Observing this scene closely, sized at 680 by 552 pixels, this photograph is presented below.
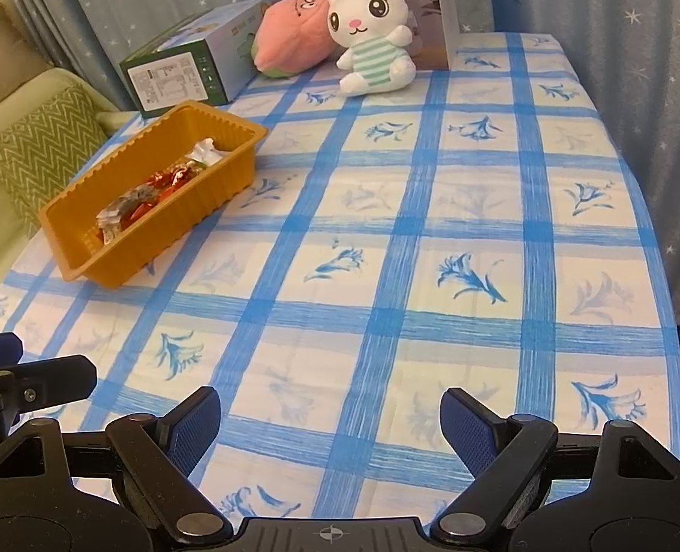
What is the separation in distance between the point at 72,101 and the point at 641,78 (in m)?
1.566

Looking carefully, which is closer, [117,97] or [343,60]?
[343,60]

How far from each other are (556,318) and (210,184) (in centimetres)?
37.0

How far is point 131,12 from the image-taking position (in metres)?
1.136

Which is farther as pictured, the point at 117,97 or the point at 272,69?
the point at 117,97

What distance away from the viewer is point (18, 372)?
135 millimetres

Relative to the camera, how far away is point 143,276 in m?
0.465

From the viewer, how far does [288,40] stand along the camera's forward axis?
0.650m

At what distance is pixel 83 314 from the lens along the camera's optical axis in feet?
1.471

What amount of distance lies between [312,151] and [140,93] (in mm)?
426

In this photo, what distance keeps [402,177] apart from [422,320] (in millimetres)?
187

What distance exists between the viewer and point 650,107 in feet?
2.128

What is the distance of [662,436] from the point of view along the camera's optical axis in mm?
231

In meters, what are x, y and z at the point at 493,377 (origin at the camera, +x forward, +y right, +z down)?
(0.301, 0.109, 0.072)

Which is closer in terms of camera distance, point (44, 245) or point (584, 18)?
point (44, 245)

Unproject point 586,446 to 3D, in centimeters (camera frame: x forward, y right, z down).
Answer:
(7.9, 5.2, 3.6)

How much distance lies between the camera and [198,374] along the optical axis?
362mm
